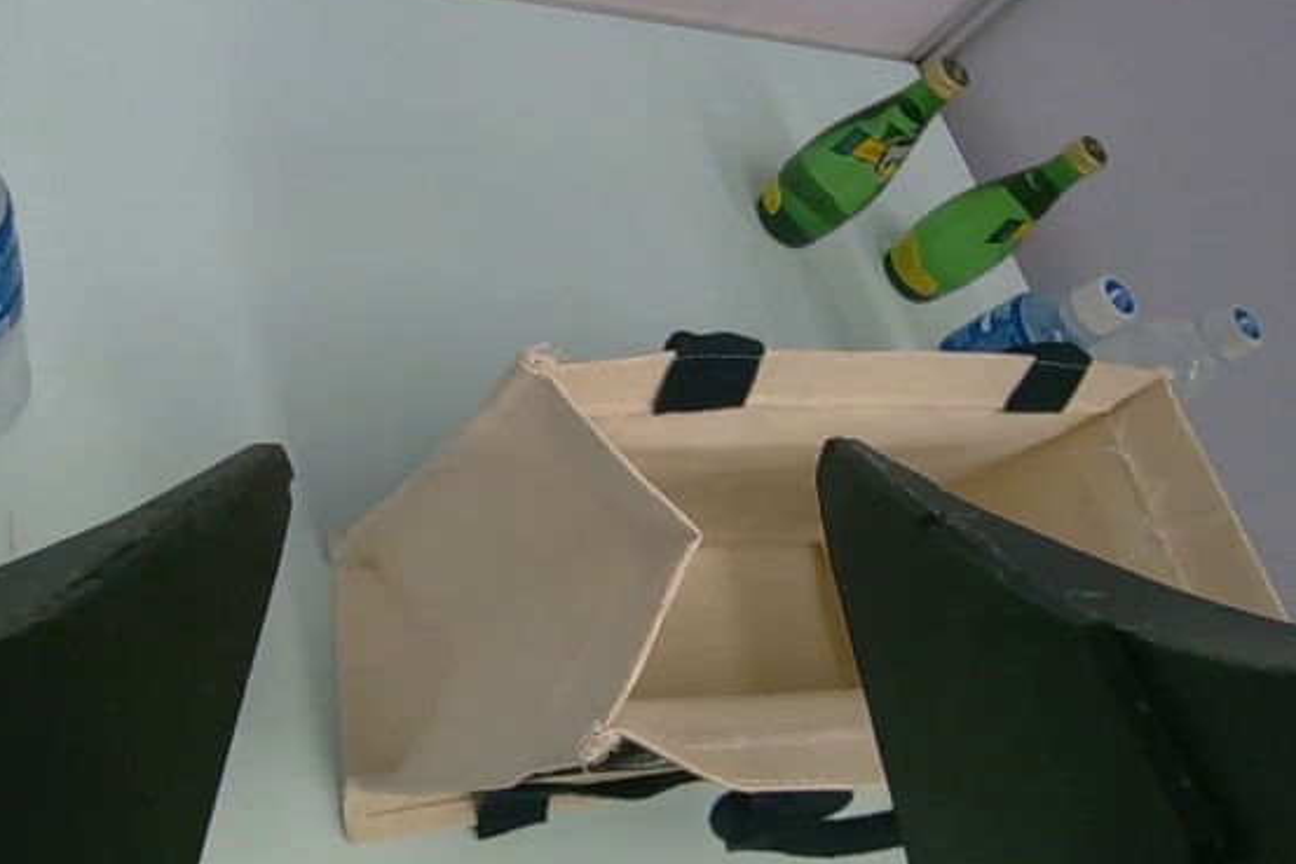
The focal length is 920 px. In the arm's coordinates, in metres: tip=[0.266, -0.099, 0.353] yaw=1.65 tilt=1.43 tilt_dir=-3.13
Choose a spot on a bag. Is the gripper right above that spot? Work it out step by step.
Bag: at (591, 598)
Where the gripper would land: (243, 733)
Error right in the picture ≈ 0.080 m
Error up in the picture ≈ 0.021 m
Picture right, in the arm's axes = (cos(yaw), sin(yaw)) = (cos(1.65), sin(1.65)) = (-0.079, 0.997)
Picture up, in the arm's axes = (-sin(yaw), cos(yaw)) = (-0.997, -0.079)
Move = error right · picture right + error up · picture up = 0.080 · (-0.079, 0.997) + 0.021 · (-0.997, -0.079) = (-0.027, 0.078) m
Goal = tip + move = (0.266, -0.099) + (-0.027, 0.078) = (0.239, -0.021) m
Distance to move = √((-0.027)² + 0.078²) = 0.083 m
Lined up (within 0.02 m)? 0.083 ≥ 0.02, so no
